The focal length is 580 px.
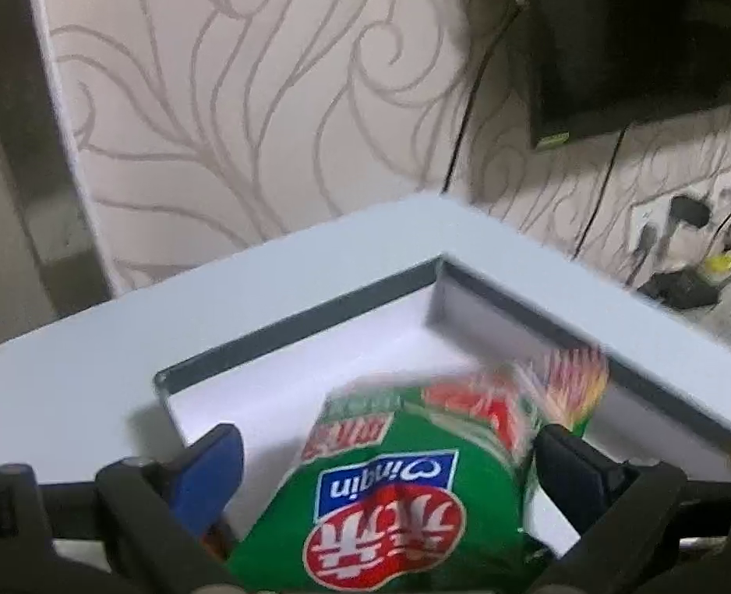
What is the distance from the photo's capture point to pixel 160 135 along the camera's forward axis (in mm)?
489

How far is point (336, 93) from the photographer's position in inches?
21.63

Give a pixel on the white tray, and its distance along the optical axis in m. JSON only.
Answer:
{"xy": [302, 350], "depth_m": 0.293}

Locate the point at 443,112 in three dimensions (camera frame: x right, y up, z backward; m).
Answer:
(0.085, 0.204, -0.615)

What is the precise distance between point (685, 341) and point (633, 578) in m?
0.278

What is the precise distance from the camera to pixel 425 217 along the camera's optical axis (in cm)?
46.0

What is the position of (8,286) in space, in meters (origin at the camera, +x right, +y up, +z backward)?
(-0.305, 0.009, -0.427)

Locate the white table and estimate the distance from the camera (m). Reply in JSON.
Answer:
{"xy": [68, 358], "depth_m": 0.349}

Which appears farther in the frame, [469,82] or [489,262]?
[469,82]

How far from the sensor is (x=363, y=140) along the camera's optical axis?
58.7cm

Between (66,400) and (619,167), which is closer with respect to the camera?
(66,400)

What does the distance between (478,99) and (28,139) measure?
0.469m

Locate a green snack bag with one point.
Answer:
(404, 500)

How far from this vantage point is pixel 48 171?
40.0cm

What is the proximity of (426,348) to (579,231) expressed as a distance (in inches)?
22.36

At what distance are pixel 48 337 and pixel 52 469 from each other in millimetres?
138

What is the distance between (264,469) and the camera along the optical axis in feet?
0.830

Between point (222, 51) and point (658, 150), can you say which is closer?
point (222, 51)

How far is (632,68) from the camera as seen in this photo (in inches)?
23.79

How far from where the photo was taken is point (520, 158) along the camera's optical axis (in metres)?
0.690
